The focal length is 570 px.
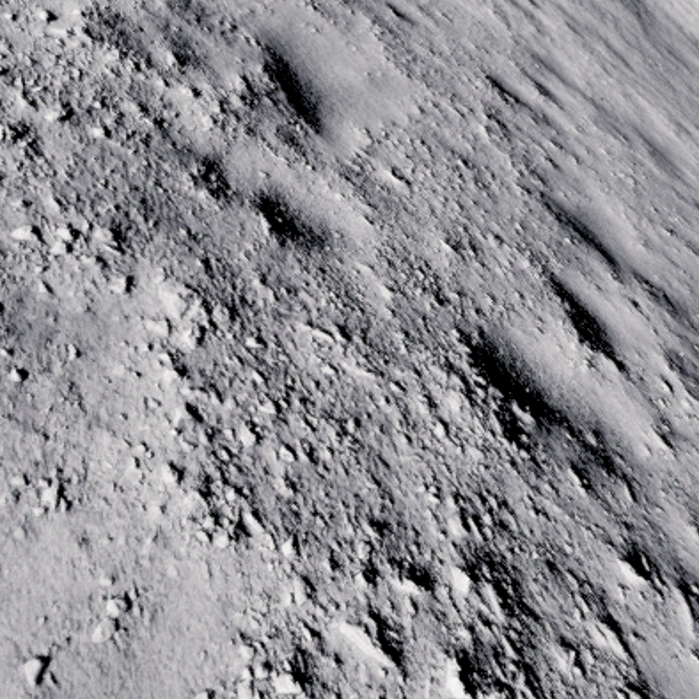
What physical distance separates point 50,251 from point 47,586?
110 cm

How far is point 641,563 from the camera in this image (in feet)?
8.49

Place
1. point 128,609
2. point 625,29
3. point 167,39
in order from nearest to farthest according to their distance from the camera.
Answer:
point 128,609
point 167,39
point 625,29

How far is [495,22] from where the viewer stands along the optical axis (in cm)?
731

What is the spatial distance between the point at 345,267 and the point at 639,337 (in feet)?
7.23

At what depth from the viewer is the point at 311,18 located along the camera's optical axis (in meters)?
4.31

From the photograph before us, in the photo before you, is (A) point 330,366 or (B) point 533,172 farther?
(B) point 533,172

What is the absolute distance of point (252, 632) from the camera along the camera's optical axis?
1.64 metres

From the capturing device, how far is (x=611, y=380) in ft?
11.0

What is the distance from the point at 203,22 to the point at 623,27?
1192cm

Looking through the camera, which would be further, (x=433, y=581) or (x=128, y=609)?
(x=433, y=581)

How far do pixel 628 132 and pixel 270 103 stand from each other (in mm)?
5787

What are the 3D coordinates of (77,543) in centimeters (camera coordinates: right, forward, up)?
(-71, 152, -49)

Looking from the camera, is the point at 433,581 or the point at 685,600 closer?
the point at 433,581

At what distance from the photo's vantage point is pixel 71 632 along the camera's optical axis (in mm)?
1421

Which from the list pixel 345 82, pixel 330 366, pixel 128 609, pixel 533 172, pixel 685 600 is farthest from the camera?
pixel 533 172

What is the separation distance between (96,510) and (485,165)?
3.68 m

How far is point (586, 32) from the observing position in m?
9.82

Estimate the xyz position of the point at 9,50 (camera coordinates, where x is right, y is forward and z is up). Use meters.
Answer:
(-1.61, 2.41, 1.42)

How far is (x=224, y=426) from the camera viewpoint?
193 cm

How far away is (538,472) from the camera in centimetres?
259

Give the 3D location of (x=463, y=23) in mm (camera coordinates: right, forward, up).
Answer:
(1410, 6548, 4017)

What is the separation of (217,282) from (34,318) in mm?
702
